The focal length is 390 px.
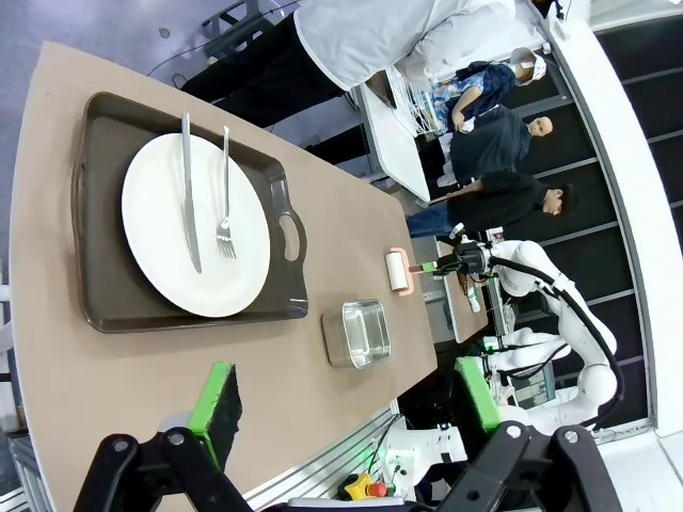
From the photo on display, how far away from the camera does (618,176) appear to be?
3261 mm

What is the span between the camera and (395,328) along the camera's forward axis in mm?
1013

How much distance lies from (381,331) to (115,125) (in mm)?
648

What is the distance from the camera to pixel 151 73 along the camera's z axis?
1512mm

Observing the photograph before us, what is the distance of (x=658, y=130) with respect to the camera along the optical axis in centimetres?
299.6

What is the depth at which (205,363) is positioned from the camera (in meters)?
0.461

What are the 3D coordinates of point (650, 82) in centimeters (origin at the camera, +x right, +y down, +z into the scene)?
(347.9, -201.1, 298.3)

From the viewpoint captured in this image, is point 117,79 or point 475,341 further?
point 475,341

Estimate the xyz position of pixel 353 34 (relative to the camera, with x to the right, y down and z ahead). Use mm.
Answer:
(38, -624, 940)

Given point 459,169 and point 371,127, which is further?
point 459,169

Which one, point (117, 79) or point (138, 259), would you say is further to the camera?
point (117, 79)

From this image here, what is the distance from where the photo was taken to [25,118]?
300 millimetres

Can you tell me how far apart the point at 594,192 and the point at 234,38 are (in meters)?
3.849

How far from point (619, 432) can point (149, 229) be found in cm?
498.8

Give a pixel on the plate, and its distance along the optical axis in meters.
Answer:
(160, 239), 0.431 meters

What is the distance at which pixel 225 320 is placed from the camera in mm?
500

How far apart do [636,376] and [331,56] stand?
14.843 feet

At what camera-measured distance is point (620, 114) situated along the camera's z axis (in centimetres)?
320.1
